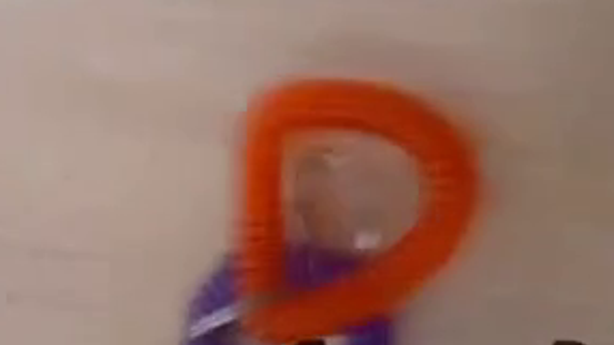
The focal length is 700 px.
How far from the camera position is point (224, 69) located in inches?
6.08

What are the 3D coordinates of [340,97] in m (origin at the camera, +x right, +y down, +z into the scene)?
(0.007, -0.014, 0.140)

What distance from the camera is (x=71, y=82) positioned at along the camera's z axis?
6.61 inches

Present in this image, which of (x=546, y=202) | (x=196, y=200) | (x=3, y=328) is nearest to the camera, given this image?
(x=546, y=202)

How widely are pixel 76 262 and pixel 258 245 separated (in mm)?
53

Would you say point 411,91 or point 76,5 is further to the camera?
point 76,5

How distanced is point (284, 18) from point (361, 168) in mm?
35

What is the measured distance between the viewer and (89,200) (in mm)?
171

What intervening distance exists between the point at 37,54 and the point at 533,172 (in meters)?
0.11

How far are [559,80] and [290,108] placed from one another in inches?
2.08

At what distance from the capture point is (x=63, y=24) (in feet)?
0.55

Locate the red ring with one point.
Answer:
[348, 196]

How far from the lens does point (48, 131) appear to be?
172 mm

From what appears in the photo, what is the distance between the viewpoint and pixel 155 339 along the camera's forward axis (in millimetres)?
169

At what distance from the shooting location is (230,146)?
156 mm

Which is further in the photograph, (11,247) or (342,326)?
(11,247)

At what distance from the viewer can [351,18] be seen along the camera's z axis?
0.14m

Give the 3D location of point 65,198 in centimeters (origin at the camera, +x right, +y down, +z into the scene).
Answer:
(-5.7, 0.7, 17.3)
